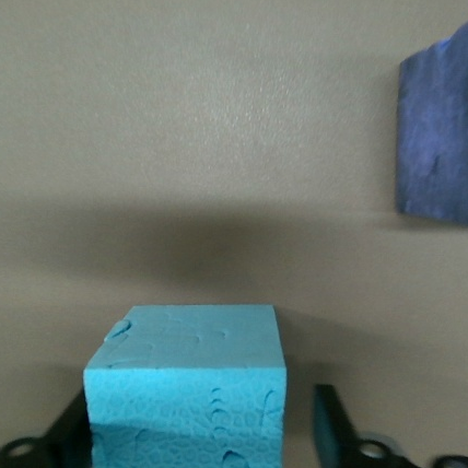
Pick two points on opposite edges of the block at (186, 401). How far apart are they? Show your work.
Physical size: about 5.6 cm
Edges: (88, 401), (283, 401)
Size in the image = 283 - 88 = 195 px
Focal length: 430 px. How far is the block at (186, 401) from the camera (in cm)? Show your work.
Depth = focal length * physical size / size in the image = 430 * 5.6 / 195 = 12.3 cm
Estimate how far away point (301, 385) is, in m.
0.18
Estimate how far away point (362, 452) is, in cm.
10.8
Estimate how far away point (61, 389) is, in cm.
18.4
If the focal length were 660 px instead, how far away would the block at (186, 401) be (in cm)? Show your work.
Depth = focal length * physical size / size in the image = 660 * 5.6 / 195 = 19.0 cm
